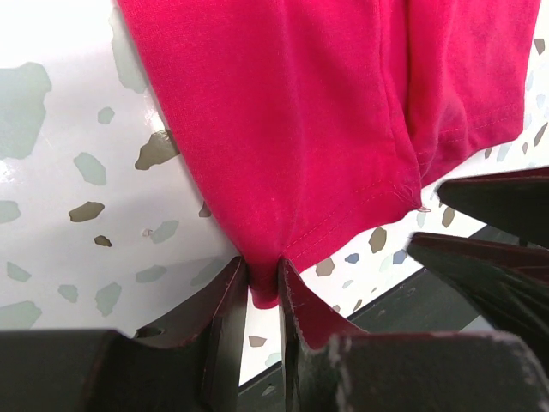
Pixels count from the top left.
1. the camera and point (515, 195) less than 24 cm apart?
yep
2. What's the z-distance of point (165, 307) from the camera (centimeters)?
Somewhere near 14.0 cm.
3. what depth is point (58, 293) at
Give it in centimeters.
Estimated at 11.4 cm.
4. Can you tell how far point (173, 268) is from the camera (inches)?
I'd estimate 5.3 in.
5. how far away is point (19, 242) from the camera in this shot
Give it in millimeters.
101 mm.
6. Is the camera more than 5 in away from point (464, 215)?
yep
